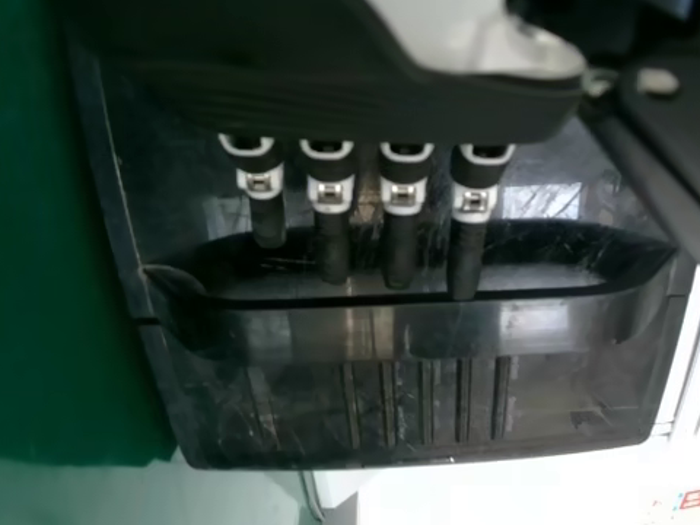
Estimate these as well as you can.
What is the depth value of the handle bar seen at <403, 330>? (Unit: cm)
19.4 cm.
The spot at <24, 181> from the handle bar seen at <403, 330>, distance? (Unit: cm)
14.2 cm.
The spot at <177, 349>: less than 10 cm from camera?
No.
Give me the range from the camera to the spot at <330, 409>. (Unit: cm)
25.9 cm.
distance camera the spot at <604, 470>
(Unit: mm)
838 mm.
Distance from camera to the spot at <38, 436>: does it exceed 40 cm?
No.
